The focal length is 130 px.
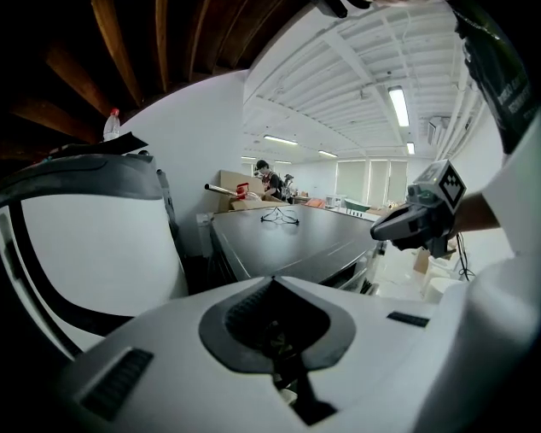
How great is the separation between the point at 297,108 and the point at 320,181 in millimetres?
4553

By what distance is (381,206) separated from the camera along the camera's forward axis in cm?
465.6

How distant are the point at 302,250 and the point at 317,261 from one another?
0.162 ft

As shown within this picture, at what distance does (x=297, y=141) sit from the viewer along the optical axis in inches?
167.94

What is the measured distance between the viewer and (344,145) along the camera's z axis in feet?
13.416

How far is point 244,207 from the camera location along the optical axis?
0.829 metres

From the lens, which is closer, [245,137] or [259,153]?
[245,137]

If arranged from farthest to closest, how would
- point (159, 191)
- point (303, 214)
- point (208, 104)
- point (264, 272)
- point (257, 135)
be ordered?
point (257, 135), point (208, 104), point (303, 214), point (159, 191), point (264, 272)

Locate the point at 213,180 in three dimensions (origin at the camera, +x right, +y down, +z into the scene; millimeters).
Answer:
(-657, -415, 1392)

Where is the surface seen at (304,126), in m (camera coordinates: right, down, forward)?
(0.928, -2.472, 3.066)

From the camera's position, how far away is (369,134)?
9.272 ft

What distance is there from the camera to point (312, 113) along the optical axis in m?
2.364

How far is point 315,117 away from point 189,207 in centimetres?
326.3

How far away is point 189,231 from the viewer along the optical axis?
1351 mm

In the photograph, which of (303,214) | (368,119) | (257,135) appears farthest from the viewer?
(257,135)

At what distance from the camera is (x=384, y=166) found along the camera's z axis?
4.247 metres

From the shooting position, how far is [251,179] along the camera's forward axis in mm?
1600

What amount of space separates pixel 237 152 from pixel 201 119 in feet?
1.842

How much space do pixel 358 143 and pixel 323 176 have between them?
8.124ft

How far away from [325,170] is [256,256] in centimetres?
681.5

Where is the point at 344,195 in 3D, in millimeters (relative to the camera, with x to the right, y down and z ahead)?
(3623, -1046, 5781)

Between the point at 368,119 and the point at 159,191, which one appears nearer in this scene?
the point at 159,191

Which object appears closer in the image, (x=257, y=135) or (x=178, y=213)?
(x=178, y=213)
